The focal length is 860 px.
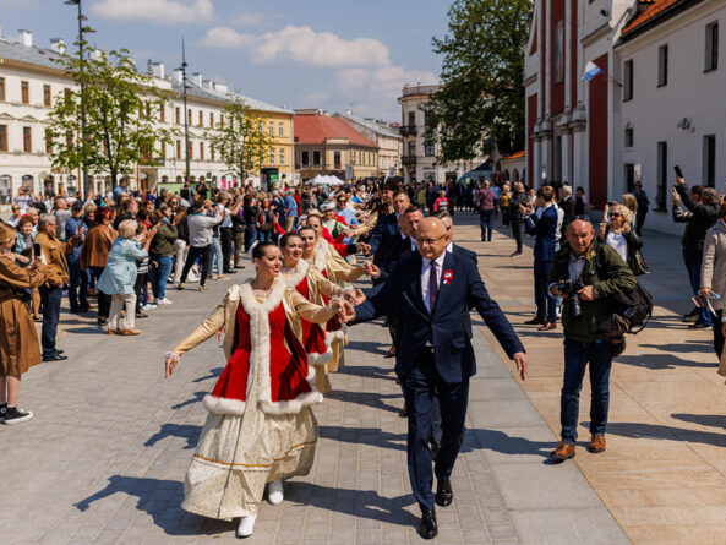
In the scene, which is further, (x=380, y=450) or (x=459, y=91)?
(x=459, y=91)

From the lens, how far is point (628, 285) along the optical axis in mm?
6447

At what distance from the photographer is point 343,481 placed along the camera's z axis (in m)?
6.23

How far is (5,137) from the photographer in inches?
2326

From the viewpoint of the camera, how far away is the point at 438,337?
17.5ft

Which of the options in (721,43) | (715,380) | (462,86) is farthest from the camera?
(462,86)

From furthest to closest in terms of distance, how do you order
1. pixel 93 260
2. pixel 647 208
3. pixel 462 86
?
pixel 462 86
pixel 647 208
pixel 93 260

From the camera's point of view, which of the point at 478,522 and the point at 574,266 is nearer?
the point at 478,522

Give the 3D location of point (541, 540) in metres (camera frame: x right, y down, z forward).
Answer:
(1.07, 1.60, 5.11)

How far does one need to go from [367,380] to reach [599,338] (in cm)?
362

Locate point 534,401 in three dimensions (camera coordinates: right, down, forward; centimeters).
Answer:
(167, 125, 832)

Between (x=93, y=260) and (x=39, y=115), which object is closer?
(x=93, y=260)

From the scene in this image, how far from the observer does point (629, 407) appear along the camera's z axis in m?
7.96

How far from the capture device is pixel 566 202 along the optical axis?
16.5 metres

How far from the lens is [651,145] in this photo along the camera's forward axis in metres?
28.7

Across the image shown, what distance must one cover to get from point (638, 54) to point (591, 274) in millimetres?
25810

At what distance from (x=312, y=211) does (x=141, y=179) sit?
6533 cm

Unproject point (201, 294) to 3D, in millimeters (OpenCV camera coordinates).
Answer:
(-3276, 447, 17357)

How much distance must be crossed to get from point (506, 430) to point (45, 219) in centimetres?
752

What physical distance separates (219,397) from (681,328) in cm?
833

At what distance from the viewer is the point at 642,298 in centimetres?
650

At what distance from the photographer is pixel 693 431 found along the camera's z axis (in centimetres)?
718

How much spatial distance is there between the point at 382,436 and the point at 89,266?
8.07m
